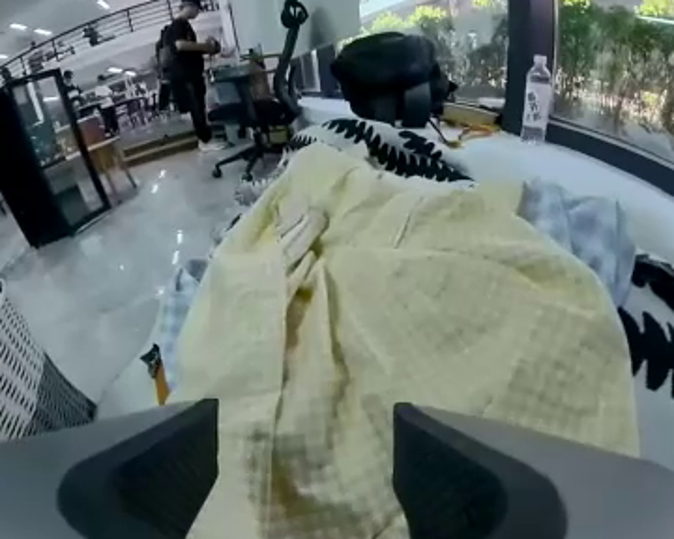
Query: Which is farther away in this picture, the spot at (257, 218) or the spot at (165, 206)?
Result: The spot at (165, 206).
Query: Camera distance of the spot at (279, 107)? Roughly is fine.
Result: Roughly 163 centimeters.
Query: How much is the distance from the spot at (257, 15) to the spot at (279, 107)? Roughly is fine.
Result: Roughly 156 centimeters.
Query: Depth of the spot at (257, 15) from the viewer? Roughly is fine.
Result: Roughly 212 centimeters.
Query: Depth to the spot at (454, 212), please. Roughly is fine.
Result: Roughly 18 centimeters.
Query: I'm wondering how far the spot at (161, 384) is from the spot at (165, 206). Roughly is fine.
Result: Roughly 157 centimeters.
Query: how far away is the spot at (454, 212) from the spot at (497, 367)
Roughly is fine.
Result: Roughly 11 centimeters.
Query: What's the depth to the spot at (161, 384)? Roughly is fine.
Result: Roughly 31 centimeters.
